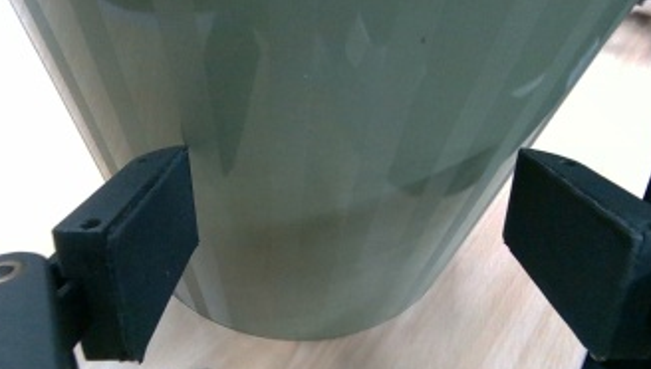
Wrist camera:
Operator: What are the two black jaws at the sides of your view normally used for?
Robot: gripping and holding objects
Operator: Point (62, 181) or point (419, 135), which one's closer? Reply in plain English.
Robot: Of point (419, 135) and point (62, 181), the lower depth value goes to point (419, 135).
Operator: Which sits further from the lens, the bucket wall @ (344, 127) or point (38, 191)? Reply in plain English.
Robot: Between point (38, 191) and the bucket wall @ (344, 127), the object deeper in the scene is point (38, 191).
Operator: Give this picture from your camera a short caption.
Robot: Grey-green tapered container between black gripper jaws
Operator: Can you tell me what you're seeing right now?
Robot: A smooth, shiny grey-green object that narrows to a rounded base stands on a light wood-look surface, with a black gripper jaw on either side of it.
